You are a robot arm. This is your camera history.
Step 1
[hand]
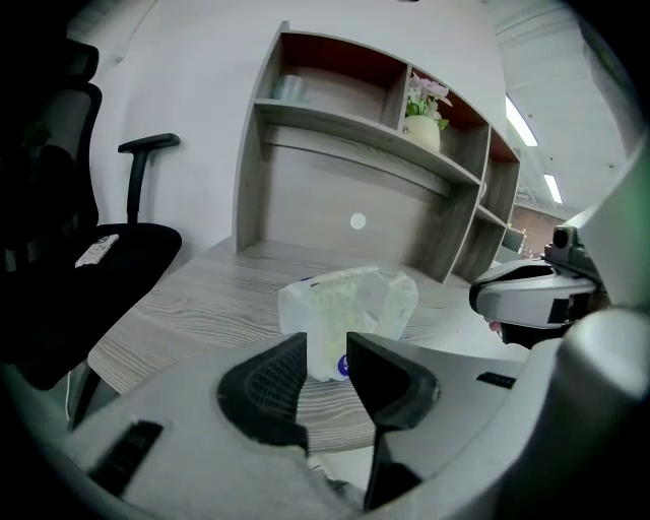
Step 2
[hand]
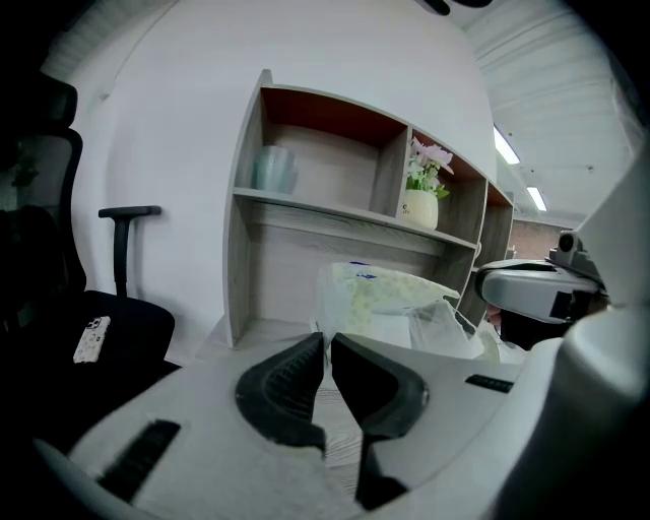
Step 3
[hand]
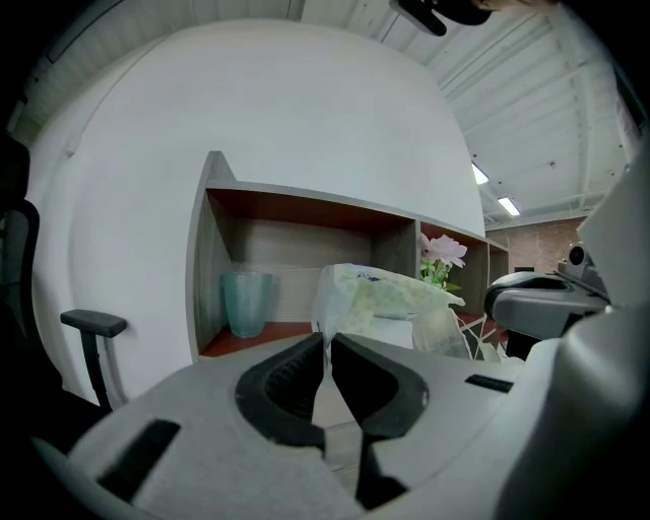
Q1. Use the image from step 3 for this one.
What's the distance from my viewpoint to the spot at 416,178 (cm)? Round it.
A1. Approx. 39 centimeters

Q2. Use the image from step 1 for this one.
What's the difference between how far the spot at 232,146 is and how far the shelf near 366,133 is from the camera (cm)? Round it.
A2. Approx. 5 centimeters

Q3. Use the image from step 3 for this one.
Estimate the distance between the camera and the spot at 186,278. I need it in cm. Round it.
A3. Approx. 14 centimeters

